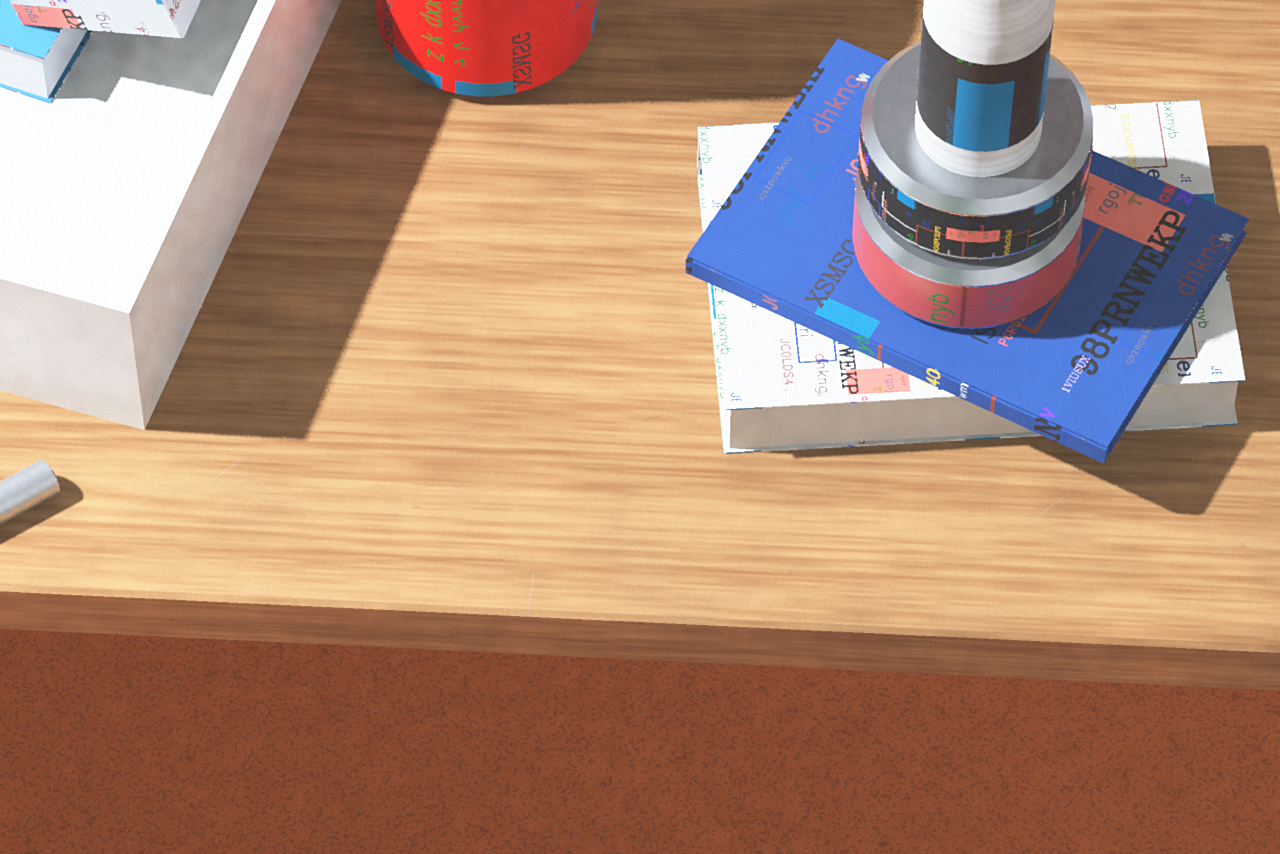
Question: How far from pixel 433,135 is pixel 0,109? (Unit: feet) Reply in plain English.
Answer: Looks like 0.6 ft.

Question: I'd like the distance from the camera to pixel 730,64. (Unit: feet) Reply in plain English.
Answer: About 6.8 ft.

Question: Pixel 433,135 is how far from the camera? (Unit: feet) Reply in plain English.
Answer: It's roughly 6.7 ft from the lens.

Question: Depth estimate for pixel 703,233, please. (Unit: feet) Reply in plain English.
Answer: Around 6.5 ft.

